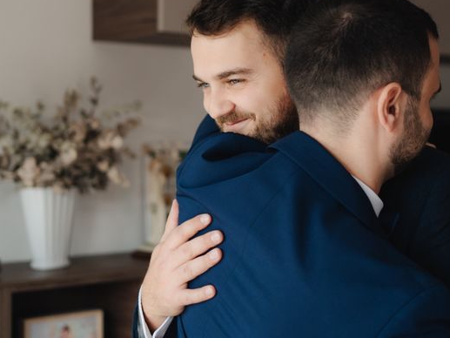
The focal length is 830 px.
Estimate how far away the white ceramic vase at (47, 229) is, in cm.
298.4
